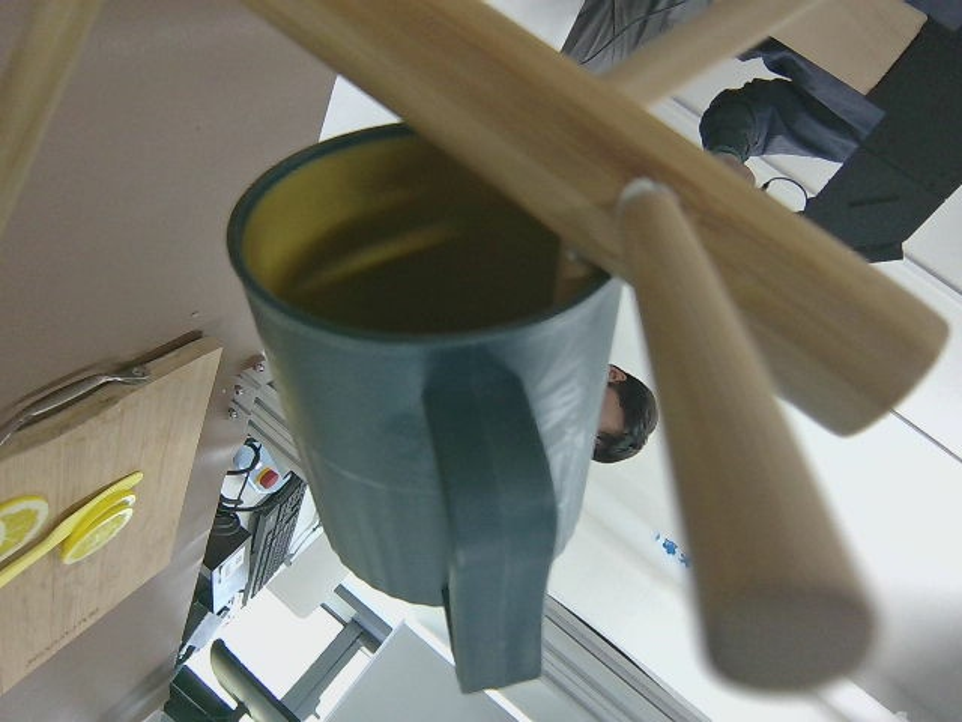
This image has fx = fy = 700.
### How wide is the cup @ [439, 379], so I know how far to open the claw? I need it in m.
0.063 m.

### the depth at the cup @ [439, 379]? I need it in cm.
10.8 cm.

